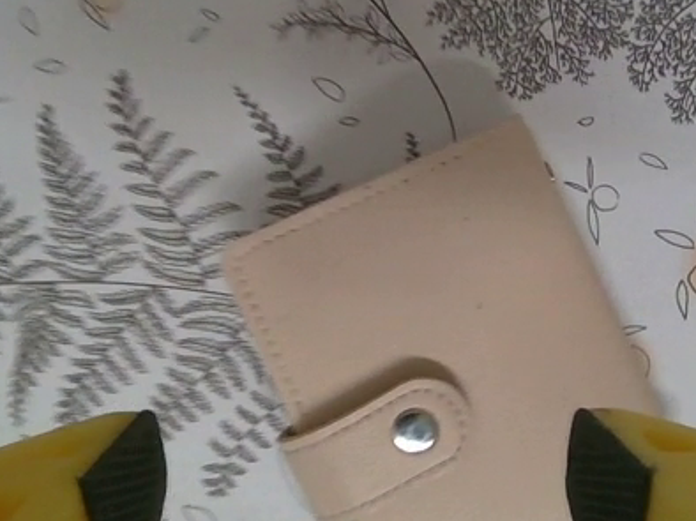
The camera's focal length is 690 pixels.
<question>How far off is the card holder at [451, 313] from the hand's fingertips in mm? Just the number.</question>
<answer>60</answer>
